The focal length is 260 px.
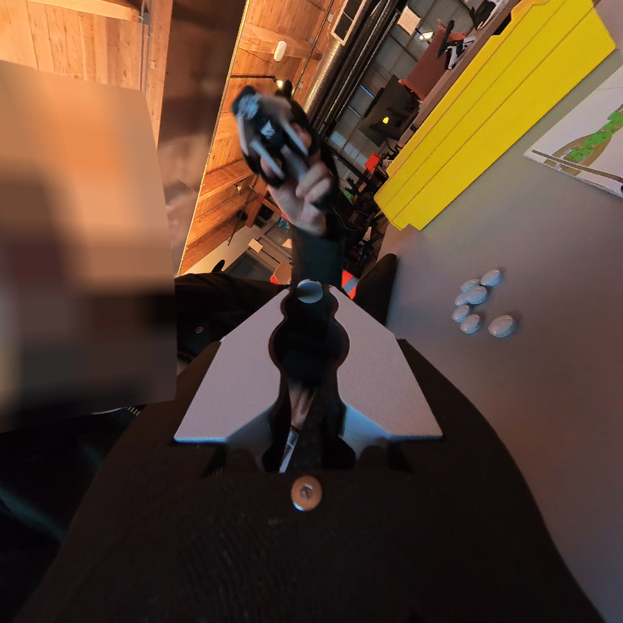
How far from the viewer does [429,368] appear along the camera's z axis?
83 millimetres

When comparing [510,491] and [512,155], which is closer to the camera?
[510,491]

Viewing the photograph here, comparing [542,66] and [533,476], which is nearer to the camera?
[533,476]

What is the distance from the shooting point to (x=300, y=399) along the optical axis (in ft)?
1.342

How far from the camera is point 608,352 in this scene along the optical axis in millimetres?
119

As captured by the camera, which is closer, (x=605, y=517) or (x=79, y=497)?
(x=605, y=517)

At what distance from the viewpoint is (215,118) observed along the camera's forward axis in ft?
10.489

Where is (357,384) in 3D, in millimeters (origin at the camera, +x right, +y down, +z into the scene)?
(13, 22, 77)

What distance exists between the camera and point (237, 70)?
399.9 centimetres

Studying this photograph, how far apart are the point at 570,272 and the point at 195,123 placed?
3982 millimetres

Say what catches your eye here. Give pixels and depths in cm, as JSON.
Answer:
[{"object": "yellow box", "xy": [499, 118], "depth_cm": 33.4}, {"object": "table", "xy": [526, 387], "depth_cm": 14.1}]

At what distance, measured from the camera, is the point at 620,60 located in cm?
25.9

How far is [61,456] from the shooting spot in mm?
266

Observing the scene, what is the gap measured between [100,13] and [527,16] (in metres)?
3.189

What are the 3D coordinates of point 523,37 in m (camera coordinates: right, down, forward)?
(0.232, -0.300, 0.286)

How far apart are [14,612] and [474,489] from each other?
13.71 inches

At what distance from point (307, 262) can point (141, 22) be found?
11.172 feet

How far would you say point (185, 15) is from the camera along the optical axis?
236.3 cm
